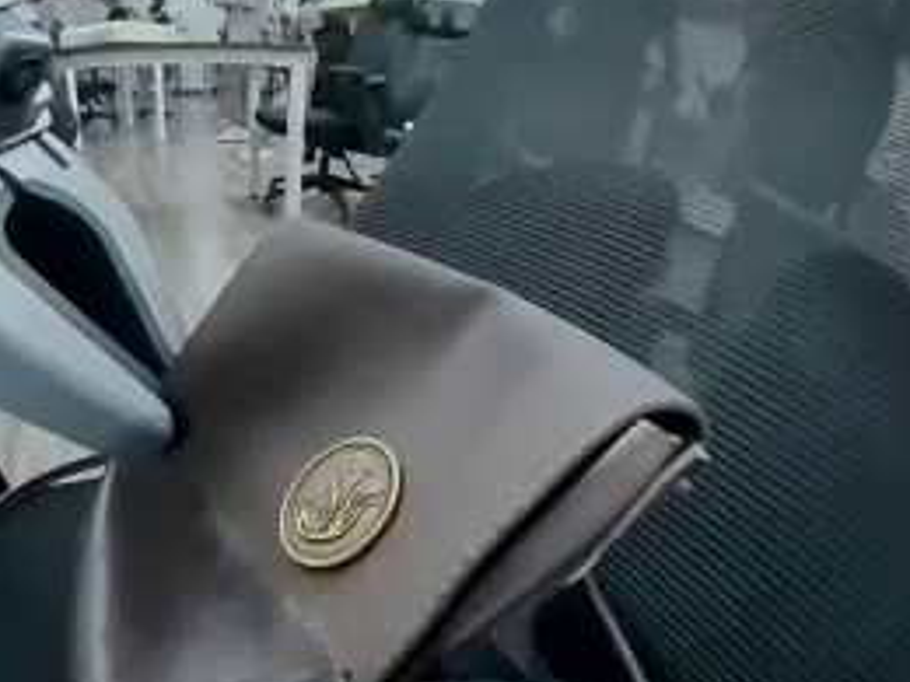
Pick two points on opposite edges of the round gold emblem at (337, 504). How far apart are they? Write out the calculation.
True size ≈ 3.6 cm
Edge pixels: (287, 556), (390, 452)
Size in pixels = √((390 − 287)² + (556 − 452)²) = 146 px
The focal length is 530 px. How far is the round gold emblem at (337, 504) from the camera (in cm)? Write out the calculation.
Distance from the camera = focal length × true size / size in pixels = 530 × 3.6 / 146 = 13.1 cm
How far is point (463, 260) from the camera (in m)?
0.28
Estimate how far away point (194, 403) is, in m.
0.15
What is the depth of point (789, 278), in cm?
18.4
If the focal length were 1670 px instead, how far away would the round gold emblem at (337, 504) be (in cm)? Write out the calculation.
Distance from the camera = focal length × true size / size in pixels = 1670 × 3.6 / 146 = 41.2 cm
